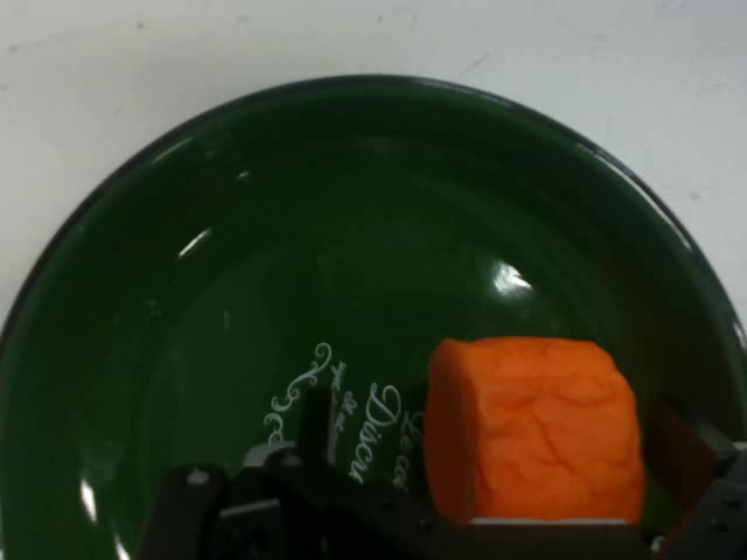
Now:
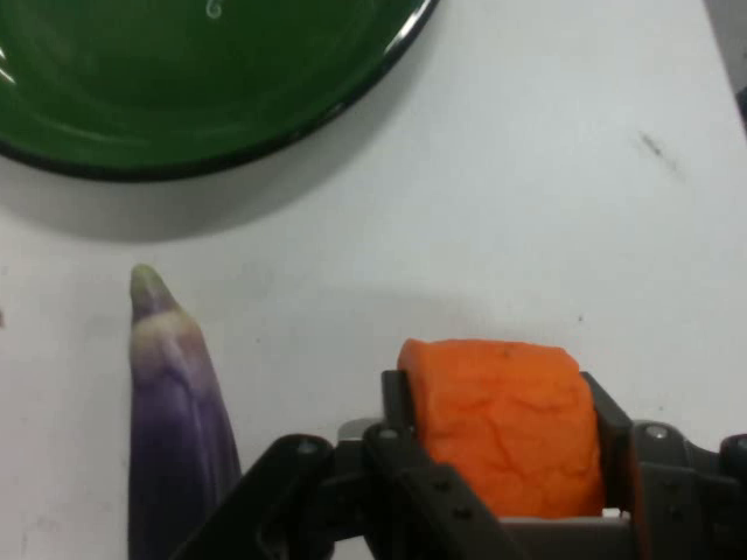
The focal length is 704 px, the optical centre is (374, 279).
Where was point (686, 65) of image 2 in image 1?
out of view
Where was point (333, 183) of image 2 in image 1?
out of view
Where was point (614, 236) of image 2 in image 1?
out of view
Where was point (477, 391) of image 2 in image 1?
moved
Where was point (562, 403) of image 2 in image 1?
moved
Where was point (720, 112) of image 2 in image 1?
out of view
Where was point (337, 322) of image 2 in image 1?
out of view
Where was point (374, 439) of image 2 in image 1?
on the gripper
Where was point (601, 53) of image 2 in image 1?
out of view
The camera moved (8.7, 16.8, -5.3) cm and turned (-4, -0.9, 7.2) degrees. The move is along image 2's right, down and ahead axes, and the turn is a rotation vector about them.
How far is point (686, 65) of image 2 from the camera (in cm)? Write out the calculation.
In image 1: out of view, so can't triangulate
Depth ~ 26.4 cm
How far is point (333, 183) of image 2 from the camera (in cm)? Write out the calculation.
In image 1: out of view, so can't triangulate
Depth ~ 26.3 cm
